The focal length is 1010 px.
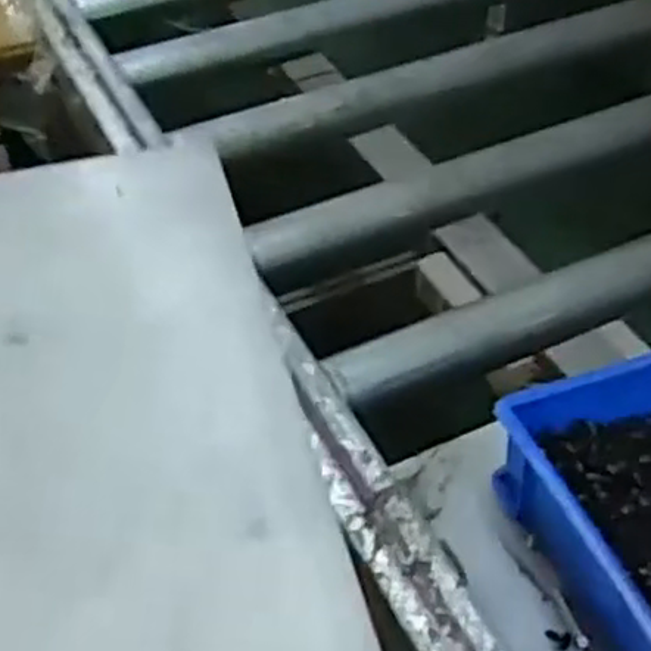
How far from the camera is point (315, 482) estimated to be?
1.491 ft

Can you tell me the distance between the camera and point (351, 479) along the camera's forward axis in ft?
1.859

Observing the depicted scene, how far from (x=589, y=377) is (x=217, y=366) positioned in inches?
7.68

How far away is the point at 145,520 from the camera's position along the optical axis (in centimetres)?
44.6

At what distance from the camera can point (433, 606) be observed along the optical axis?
512mm

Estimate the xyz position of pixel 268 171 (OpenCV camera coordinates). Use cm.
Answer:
(-6.2, -16.9, 109.2)

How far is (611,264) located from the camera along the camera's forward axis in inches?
28.14

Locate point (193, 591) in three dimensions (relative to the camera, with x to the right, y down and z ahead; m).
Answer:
(-0.054, 0.108, 0.420)

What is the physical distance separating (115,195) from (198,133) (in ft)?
0.778

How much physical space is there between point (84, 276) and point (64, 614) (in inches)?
8.18

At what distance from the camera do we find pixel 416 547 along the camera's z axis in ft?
1.756

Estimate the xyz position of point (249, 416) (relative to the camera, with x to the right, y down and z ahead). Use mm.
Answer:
(-36, 42, 483)

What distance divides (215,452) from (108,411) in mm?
62

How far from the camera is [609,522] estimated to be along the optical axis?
0.502 metres

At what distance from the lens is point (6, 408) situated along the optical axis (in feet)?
1.629

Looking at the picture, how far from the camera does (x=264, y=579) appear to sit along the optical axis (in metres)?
0.421
